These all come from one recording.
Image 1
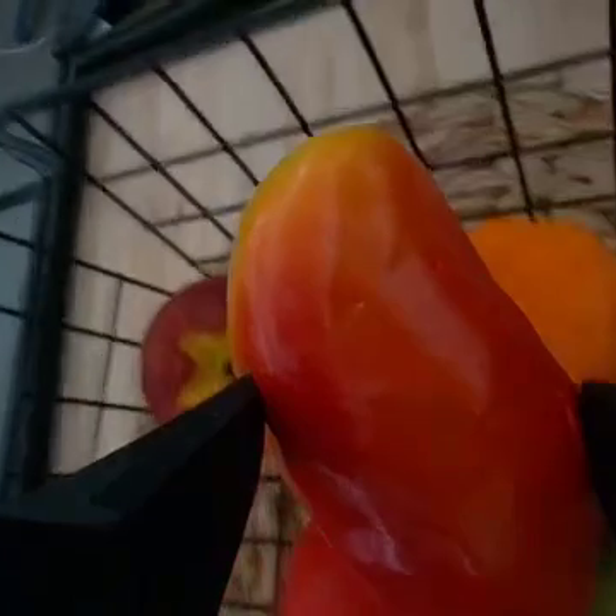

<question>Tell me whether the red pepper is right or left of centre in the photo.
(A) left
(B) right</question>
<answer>(B)</answer>
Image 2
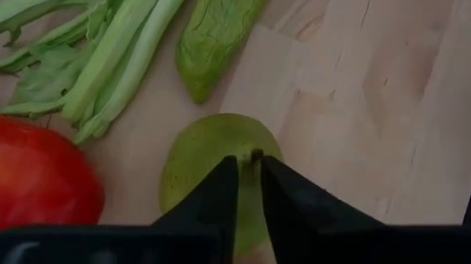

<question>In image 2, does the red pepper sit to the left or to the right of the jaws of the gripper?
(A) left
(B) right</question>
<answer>(A)</answer>
